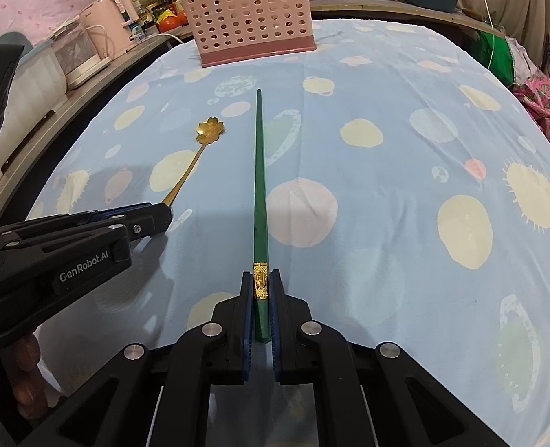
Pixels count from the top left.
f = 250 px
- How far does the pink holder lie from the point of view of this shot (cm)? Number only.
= 27.0
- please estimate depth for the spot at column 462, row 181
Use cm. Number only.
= 13.6
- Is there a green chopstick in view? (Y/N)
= Y
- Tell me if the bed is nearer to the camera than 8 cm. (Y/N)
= can't see any bed
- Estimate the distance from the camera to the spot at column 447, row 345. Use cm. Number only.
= 8.9
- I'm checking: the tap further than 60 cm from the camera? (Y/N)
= no tap visible
